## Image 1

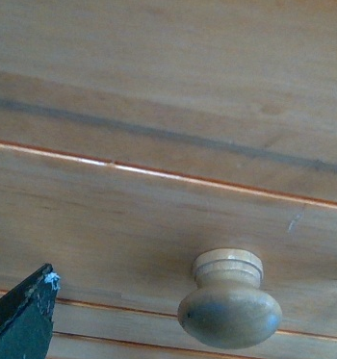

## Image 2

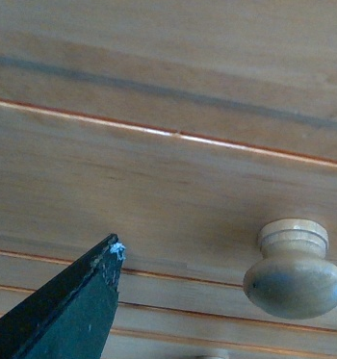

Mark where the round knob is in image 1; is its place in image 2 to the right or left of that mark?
right
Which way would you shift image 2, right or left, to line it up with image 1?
left
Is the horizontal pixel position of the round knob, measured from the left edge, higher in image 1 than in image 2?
no
